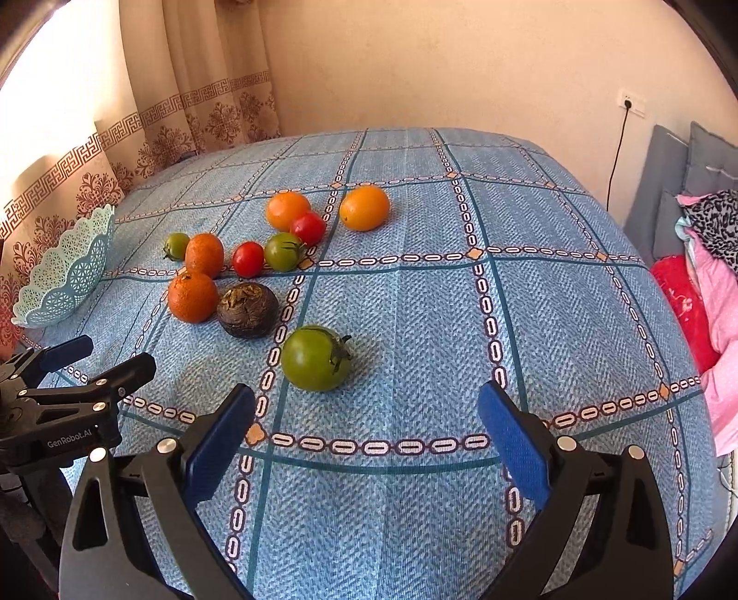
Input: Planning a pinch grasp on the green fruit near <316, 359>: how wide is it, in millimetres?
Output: 34 millimetres
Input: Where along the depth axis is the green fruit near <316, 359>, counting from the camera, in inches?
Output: 4.9 inches
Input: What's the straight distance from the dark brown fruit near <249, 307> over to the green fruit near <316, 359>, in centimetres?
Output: 6.5 centimetres
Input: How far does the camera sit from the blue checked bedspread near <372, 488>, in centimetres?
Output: 10.9 centimetres
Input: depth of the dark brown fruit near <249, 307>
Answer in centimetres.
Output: 16.2 centimetres
